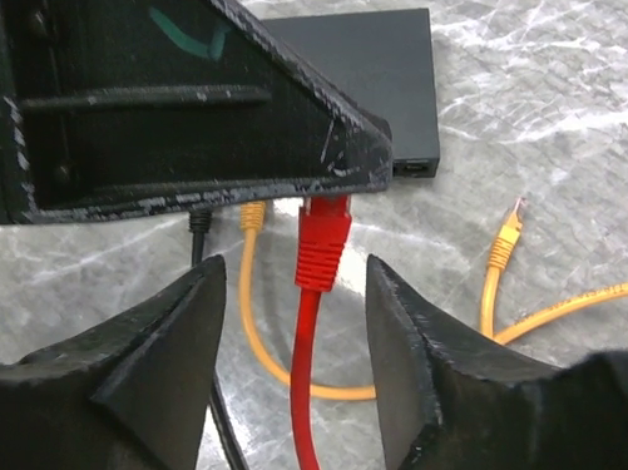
Straight-line distance, the surface at (587, 72) to the surface at (547, 291): 137 mm.
The depth of the surface at (547, 291) is 255 mm.
The camera is separated from the surface at (374, 3) by 321 mm.
The camera is separated from the surface at (465, 199) by 274 mm.
The surface at (371, 130) is at a depth of 117 mm.
The surface at (587, 72) sits 288 mm from the camera.
